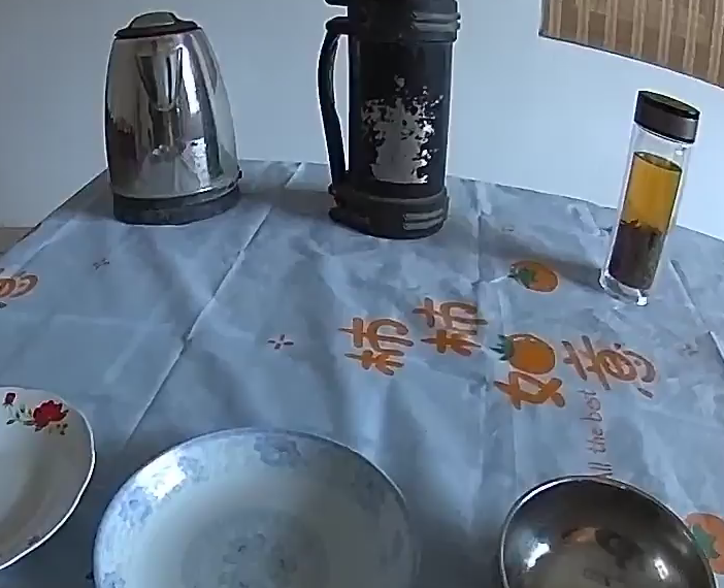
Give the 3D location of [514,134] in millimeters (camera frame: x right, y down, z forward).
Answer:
(487, -521, 1937)

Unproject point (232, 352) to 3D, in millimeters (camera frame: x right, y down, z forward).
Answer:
(-105, 47, 506)

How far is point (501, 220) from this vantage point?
0.782m

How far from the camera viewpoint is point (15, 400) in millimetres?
403

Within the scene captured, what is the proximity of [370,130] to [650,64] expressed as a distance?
150.4cm

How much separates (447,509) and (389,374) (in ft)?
0.448

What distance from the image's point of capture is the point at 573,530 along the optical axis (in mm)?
324

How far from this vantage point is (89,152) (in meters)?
2.200

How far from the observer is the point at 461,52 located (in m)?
1.840

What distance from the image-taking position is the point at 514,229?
760mm

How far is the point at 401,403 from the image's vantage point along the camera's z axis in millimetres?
464

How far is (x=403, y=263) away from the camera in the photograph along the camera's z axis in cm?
65.5

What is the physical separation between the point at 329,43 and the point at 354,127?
0.319ft

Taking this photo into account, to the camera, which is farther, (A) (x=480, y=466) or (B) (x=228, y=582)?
(A) (x=480, y=466)

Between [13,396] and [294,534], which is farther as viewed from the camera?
[13,396]

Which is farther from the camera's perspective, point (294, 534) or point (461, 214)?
point (461, 214)

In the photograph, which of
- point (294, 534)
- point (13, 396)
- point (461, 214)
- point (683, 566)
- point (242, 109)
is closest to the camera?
point (683, 566)

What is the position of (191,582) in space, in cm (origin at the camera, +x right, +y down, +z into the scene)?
(-9.2, 15.7, 31.1)

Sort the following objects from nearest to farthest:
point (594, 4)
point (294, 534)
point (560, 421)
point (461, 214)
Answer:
1. point (294, 534)
2. point (560, 421)
3. point (461, 214)
4. point (594, 4)

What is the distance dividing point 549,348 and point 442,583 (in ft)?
0.893

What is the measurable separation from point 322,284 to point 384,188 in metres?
0.148

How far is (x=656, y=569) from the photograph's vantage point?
0.990 feet

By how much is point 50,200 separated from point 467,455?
2354 millimetres
